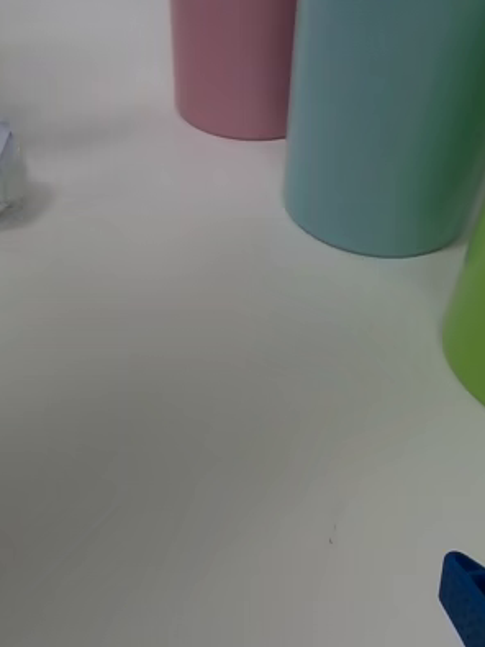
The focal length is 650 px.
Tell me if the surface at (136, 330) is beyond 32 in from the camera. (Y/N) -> N
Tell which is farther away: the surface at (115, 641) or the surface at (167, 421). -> surface at (167, 421)
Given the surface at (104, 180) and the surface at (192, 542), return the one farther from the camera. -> surface at (104, 180)
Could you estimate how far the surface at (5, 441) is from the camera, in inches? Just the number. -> 13.8
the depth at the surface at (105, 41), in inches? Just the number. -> 29.6
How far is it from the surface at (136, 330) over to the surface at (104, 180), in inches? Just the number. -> 7.2
